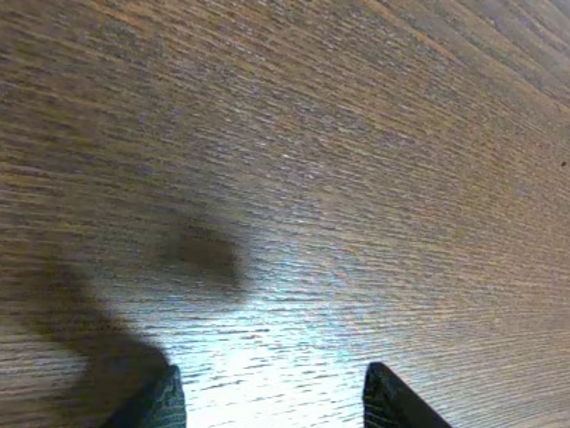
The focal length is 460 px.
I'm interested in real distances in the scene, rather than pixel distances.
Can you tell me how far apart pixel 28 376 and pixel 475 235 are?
0.135 m

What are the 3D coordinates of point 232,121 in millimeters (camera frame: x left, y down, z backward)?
(11, -19, -94)

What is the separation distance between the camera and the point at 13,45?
2.76 inches

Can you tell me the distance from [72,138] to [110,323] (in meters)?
0.036

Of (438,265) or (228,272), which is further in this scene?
(438,265)

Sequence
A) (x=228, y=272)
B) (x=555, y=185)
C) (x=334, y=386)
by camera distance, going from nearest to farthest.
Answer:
(x=228, y=272) → (x=334, y=386) → (x=555, y=185)

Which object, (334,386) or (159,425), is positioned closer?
(159,425)

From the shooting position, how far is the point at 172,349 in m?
0.097

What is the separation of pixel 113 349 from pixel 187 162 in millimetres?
40

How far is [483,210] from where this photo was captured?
0.154m

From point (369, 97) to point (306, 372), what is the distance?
73 millimetres

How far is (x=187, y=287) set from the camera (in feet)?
0.315

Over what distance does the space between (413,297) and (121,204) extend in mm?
95

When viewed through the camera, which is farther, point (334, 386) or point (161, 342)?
point (334, 386)

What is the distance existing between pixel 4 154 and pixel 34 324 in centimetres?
3.0

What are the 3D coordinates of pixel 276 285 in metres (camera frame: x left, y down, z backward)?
(0.002, 0.017, -0.110)

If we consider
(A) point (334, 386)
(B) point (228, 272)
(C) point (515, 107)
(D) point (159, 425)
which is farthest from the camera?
(C) point (515, 107)

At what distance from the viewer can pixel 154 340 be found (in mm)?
94

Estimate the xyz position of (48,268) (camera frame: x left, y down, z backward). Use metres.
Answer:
(0.042, 0.010, -0.079)

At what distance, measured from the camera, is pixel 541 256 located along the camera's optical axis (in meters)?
0.185

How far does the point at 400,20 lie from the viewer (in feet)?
0.379

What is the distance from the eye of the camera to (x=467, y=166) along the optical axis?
0.144 metres

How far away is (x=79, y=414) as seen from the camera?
0.088 metres
